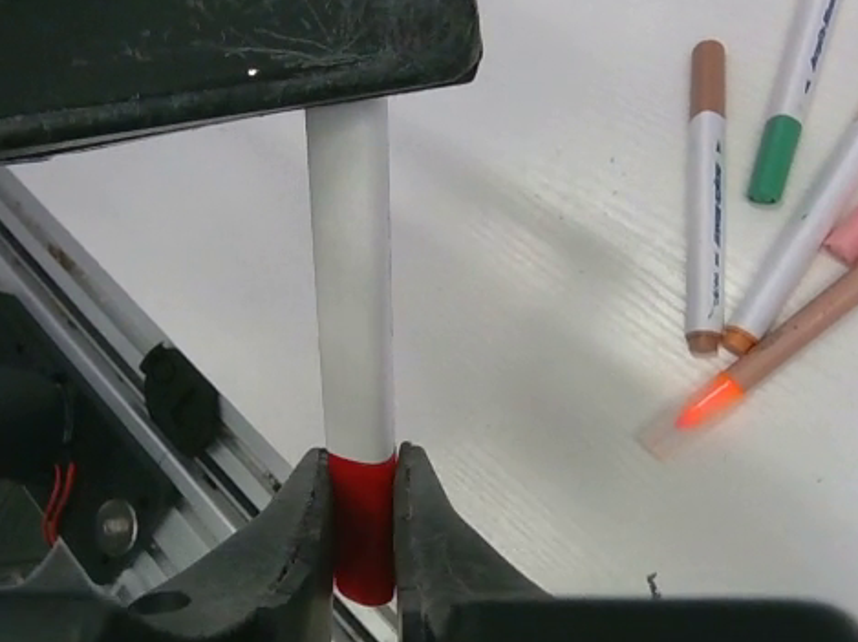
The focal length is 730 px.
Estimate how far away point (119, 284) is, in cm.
41.8
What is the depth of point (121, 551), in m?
0.382
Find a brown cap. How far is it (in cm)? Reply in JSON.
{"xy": [710, 53], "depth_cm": 28.0}
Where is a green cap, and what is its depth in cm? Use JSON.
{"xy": [783, 128], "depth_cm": 26.3}
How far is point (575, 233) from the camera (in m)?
0.301
